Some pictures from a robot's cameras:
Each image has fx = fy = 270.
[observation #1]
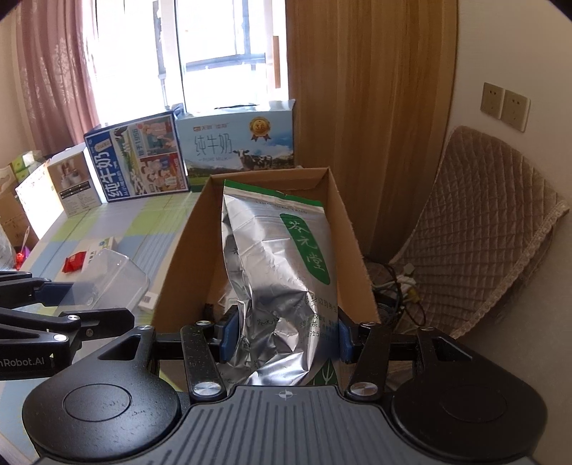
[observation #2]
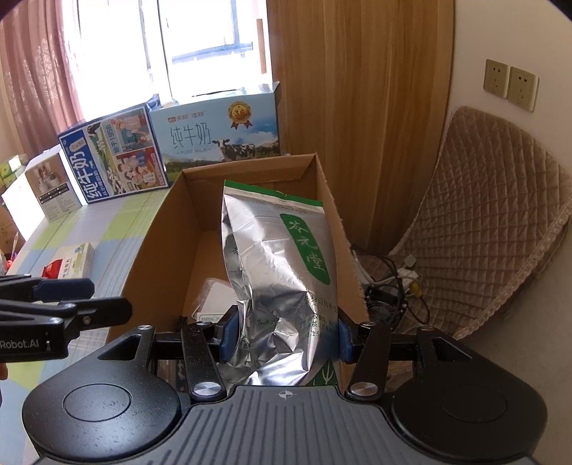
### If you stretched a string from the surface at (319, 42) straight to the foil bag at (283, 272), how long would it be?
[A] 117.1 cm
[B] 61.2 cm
B

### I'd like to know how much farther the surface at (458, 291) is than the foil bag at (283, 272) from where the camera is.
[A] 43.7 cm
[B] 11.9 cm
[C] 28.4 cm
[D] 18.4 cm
A

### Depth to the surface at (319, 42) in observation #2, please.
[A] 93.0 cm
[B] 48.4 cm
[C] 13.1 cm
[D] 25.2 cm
B

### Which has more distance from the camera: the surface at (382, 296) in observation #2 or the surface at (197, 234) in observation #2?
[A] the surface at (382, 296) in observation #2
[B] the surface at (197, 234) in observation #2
A

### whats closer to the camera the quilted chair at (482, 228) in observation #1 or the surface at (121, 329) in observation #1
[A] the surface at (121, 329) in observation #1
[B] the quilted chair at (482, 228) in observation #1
A

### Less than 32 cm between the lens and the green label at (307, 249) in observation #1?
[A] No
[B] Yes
B

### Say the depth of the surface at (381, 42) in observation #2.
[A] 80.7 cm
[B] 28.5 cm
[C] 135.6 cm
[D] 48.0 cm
D

